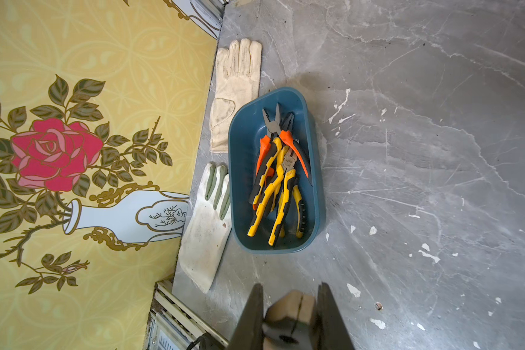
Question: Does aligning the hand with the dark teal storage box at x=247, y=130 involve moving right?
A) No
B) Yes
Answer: A

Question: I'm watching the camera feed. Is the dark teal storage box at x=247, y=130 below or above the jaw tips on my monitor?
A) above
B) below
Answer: A

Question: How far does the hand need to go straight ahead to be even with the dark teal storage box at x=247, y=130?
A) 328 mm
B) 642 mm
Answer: A

